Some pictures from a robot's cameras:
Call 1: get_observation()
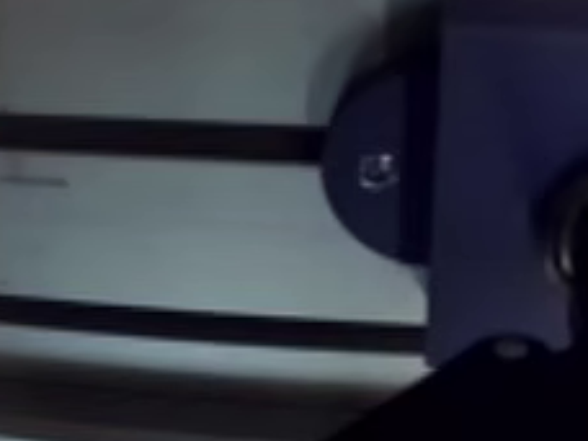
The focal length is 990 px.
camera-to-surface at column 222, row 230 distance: 22.1 centimeters
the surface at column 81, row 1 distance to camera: 19.6 centimeters
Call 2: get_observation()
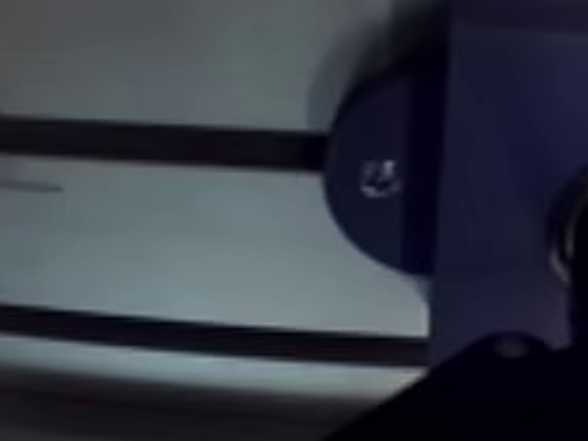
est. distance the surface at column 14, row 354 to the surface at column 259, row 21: 11.1 centimeters
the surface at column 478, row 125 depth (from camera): 16.7 centimeters
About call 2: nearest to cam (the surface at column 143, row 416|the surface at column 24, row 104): The surface at column 24, row 104
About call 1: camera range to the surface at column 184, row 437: 24.6 centimeters
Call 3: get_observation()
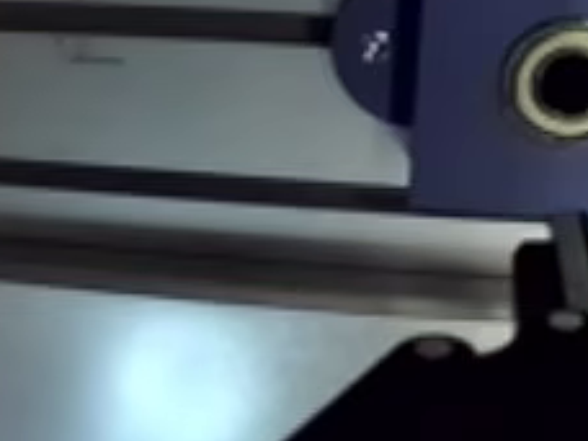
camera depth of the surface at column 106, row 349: 30.9 centimeters
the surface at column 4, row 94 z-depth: 28.3 centimeters
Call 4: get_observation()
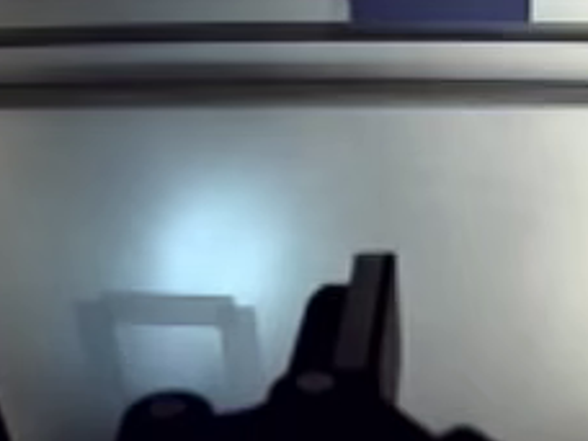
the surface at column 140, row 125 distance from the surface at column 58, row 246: 8.6 centimeters
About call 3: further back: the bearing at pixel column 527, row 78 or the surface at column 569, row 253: The bearing at pixel column 527, row 78
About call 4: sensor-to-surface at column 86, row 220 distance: 48.6 centimeters
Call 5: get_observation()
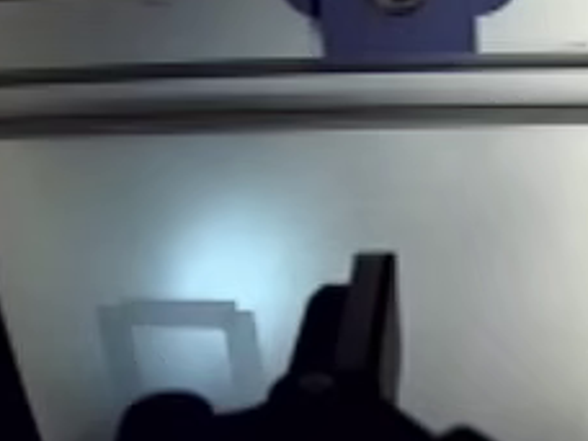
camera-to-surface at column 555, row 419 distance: 57.4 centimeters
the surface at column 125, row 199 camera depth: 54.8 centimeters
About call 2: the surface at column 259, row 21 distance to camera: 18.8 centimeters
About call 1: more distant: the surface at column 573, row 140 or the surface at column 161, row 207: The surface at column 161, row 207
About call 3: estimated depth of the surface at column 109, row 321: 30.3 centimeters
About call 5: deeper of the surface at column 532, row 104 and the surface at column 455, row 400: The surface at column 455, row 400
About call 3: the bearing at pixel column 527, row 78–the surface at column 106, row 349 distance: 15.9 centimeters
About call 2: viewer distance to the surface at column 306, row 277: 21.7 centimeters
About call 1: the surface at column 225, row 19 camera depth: 19.4 centimeters
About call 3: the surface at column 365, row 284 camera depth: 29.4 centimeters
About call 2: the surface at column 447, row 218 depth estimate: 17.7 centimeters
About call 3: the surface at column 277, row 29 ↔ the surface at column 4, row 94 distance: 8.5 centimeters
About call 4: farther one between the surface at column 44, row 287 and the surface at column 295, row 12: The surface at column 44, row 287
